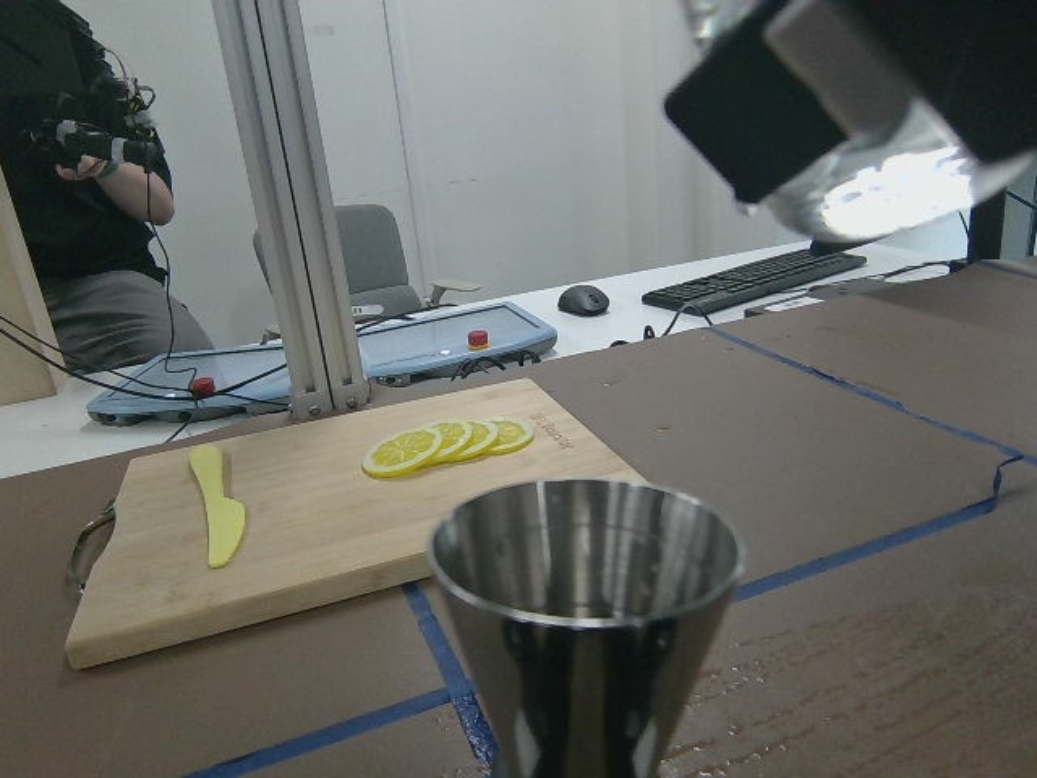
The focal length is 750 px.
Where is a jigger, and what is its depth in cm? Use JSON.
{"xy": [588, 587], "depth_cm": 14.2}
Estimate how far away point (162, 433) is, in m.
0.953
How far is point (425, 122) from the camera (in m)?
2.494
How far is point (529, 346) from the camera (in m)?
1.075
